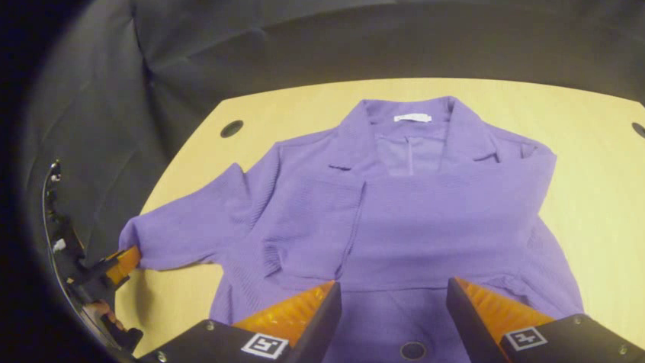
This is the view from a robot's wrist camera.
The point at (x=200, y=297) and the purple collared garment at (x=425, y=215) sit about 29.5 centimeters from each other.
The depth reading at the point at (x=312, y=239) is 24.6 centimeters.
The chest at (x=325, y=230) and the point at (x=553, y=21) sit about 55.5 centimeters from each other.
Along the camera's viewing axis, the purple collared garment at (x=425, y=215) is 22.5 centimeters out.
